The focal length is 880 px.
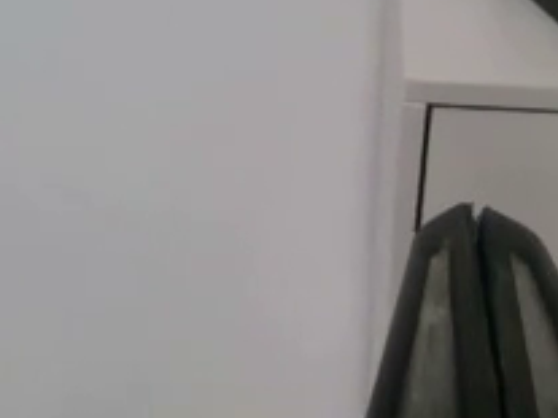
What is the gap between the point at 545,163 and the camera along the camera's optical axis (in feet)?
0.98

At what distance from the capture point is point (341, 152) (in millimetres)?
596

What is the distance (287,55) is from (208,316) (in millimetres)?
228

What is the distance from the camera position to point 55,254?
67.0 cm

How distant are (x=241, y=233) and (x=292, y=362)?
0.13m

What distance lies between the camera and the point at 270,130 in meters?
0.59

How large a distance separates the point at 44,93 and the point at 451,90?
1.222 feet

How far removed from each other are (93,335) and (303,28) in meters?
0.31

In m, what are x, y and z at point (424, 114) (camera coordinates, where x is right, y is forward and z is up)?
(0.049, 0.292, 0.032)

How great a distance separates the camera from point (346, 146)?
59.3 cm

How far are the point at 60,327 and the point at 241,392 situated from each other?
0.499 ft

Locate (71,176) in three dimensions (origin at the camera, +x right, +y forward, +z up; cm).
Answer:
(-13.9, 62.9, 2.1)

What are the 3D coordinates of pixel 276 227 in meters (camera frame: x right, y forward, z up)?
(0.000, 0.636, -0.014)

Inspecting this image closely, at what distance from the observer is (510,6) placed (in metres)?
0.34

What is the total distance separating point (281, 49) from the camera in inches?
22.08

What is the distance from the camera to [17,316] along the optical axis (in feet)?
2.32

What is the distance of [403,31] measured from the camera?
12.35 inches
